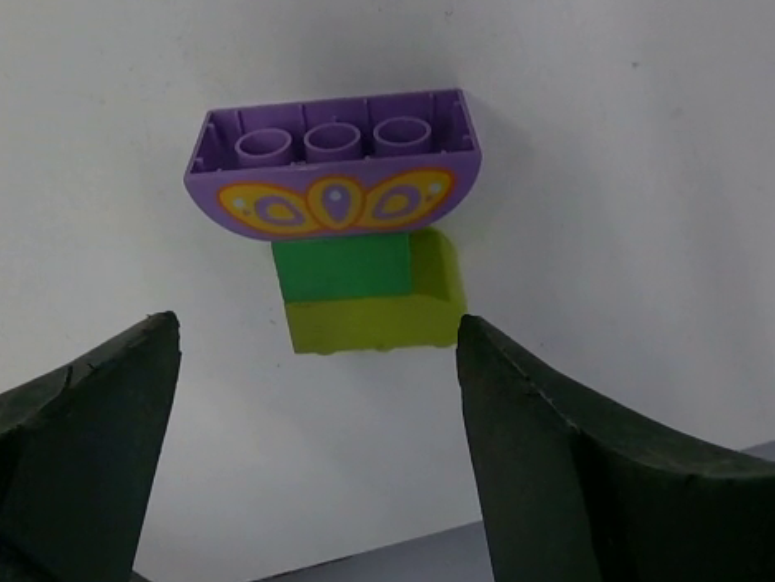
Estimate how much forward motion is left before the fingertips draw level with the square green lego near 319,270. No need to be exact. Write numbers in words. One centimetre.
